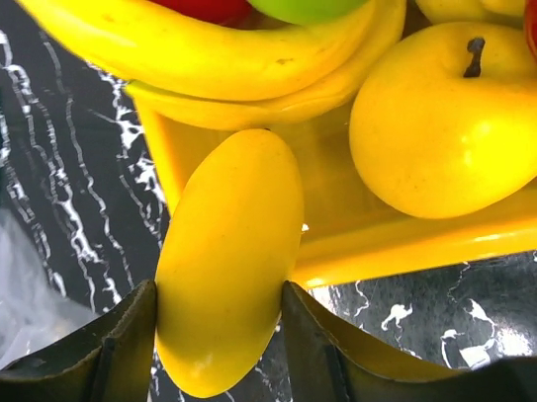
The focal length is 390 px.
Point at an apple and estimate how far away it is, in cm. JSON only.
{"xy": [438, 128], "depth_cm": 13.9}
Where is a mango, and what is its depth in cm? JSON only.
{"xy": [230, 252], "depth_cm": 13.5}
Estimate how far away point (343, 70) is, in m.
0.174
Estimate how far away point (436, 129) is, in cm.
14.0
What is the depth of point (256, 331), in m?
0.140
